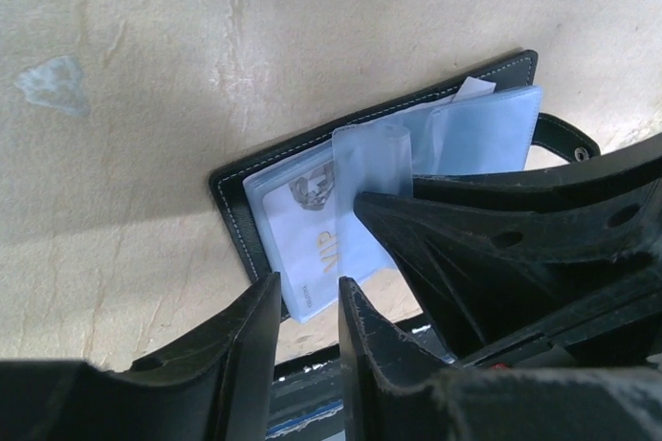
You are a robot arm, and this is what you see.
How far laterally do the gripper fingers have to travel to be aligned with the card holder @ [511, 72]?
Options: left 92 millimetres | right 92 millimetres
right 92 millimetres
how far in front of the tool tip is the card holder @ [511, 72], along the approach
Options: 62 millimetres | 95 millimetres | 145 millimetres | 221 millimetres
95 millimetres
